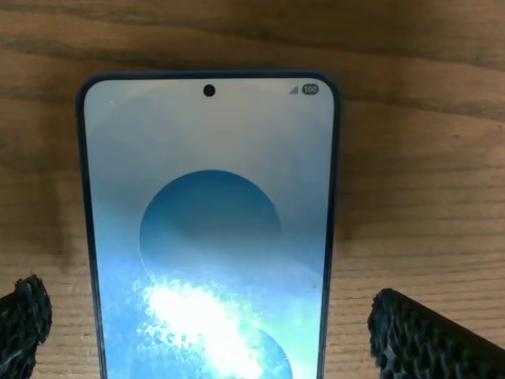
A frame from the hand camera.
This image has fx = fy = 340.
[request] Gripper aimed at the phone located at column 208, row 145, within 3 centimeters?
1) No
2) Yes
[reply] 1)
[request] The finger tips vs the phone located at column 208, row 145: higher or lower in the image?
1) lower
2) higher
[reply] 1)
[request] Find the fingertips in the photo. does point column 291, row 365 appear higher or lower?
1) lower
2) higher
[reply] 1)
